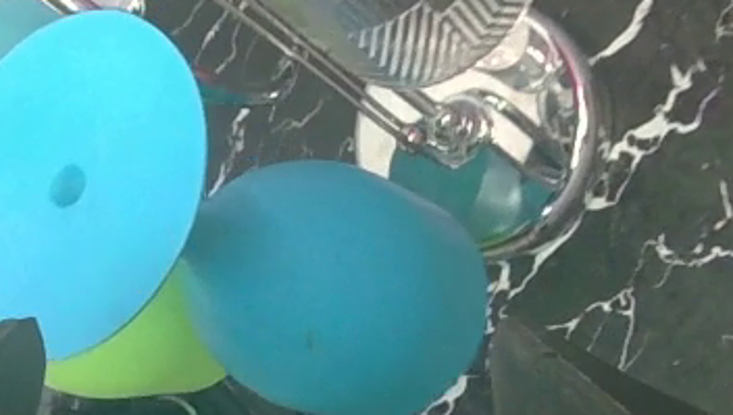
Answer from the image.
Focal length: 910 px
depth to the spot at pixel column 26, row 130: 7.6 inches
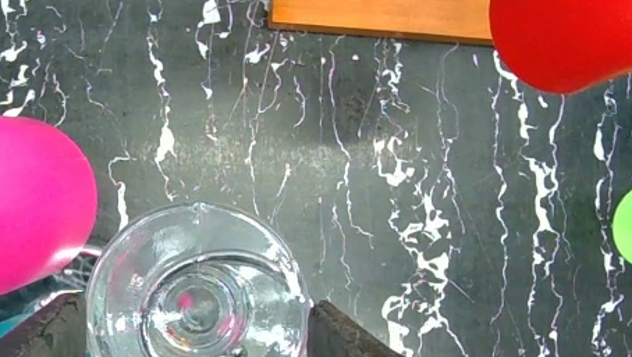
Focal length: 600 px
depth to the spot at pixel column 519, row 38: 12.8 inches
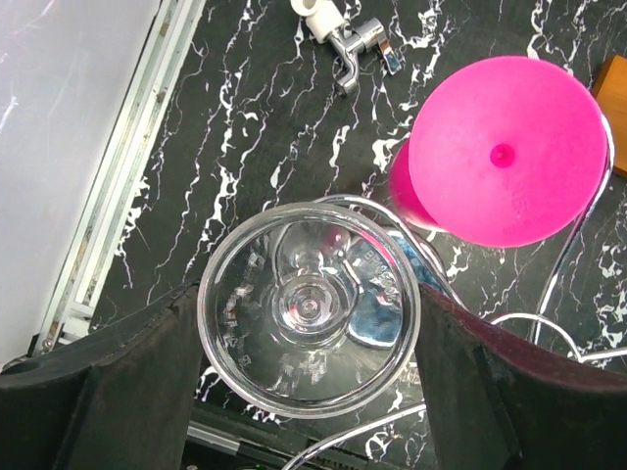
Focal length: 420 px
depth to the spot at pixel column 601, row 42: 20.1 inches
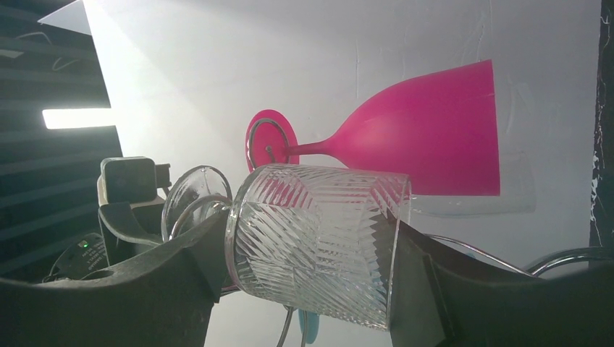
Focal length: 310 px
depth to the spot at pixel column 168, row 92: 27.7 inches
